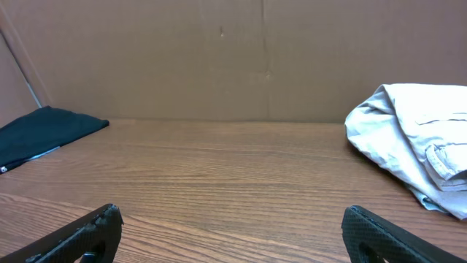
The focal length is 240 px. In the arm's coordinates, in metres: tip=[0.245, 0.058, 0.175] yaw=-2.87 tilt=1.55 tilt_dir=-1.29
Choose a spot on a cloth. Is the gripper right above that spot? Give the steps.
Cloth: pixel (406, 126)
Spot straight below the gripper: below the picture
Error right in the picture ≈ 0.259 m
Error up in the picture ≈ 0.262 m
Picture right, in the arm's axes = (cos(yaw), sin(yaw)) = (cos(-2.87), sin(-2.87)) = (-0.963, -0.268)
Picture up, in the arm's axes = (-sin(yaw), cos(yaw)) = (0.268, -0.963)
Move = error right × picture right + error up × picture up = 0.259 × (-0.963, -0.268) + 0.262 × (0.268, -0.963) = (-0.179, -0.322) m
Target = tip + move = (0.245, 0.058) + (-0.179, -0.322) = (0.066, -0.264) m
Distance to move = √((-0.179)² + (-0.322)²) = 0.368 m
Lined up (within 0.02 m)? 0.368 ≥ 0.02, so no
